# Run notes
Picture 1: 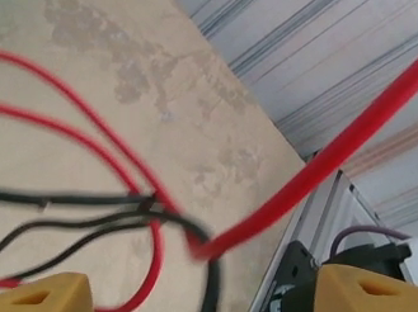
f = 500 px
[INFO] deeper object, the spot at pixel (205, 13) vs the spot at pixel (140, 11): The spot at pixel (205, 13).
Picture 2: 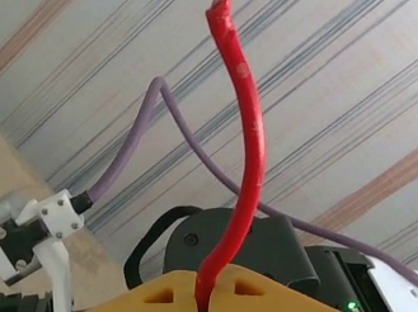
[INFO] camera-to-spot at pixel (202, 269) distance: 86 mm.
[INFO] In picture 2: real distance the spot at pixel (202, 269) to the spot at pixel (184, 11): 659 mm.
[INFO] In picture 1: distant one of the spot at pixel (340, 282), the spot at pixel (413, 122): The spot at pixel (413, 122).
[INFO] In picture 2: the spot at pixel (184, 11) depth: 703 mm.
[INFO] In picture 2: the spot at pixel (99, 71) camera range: 753 mm.
